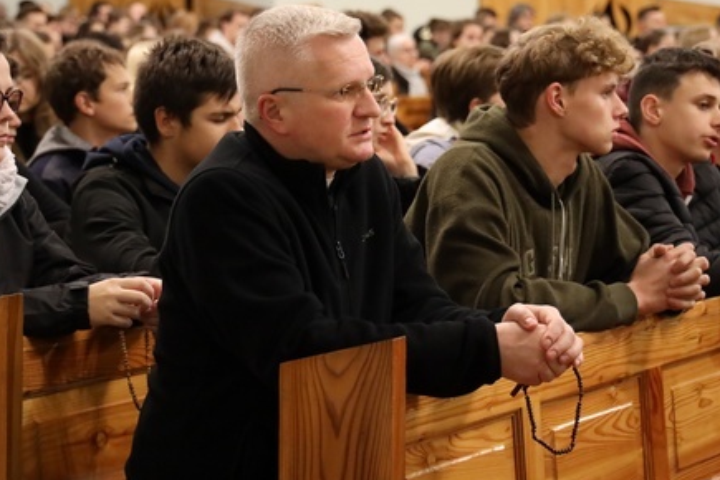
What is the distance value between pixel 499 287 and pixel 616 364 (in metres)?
0.35

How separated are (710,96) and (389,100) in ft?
2.87

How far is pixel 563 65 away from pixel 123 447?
51.1 inches

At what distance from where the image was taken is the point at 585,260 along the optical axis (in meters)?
3.43

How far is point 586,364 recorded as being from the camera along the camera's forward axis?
3.18m

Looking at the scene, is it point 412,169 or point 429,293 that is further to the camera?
point 412,169

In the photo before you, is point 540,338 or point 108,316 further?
point 108,316

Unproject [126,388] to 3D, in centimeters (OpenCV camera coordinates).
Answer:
(-48, 31, 306)

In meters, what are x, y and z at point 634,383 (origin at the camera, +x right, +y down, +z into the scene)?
(0.63, 0.33, 3.40)

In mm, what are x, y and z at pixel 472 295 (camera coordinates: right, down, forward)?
(241, 119, 3170)

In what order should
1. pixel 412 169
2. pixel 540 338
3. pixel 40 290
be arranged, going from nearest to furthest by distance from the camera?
pixel 540 338, pixel 40 290, pixel 412 169

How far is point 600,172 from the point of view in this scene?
11.5 ft

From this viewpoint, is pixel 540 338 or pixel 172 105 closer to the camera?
pixel 540 338

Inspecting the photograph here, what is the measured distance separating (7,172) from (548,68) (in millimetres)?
1225

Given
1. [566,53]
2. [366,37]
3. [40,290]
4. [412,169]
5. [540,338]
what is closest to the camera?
[540,338]

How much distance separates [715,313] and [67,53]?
7.37 feet

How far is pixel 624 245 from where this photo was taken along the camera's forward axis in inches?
136

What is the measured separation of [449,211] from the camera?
322 centimetres

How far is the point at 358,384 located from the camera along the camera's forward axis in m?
2.23

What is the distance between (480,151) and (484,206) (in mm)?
154

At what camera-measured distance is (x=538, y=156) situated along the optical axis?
3.41 metres

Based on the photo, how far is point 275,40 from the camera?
95.7 inches

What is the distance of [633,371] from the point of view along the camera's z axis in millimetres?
3327
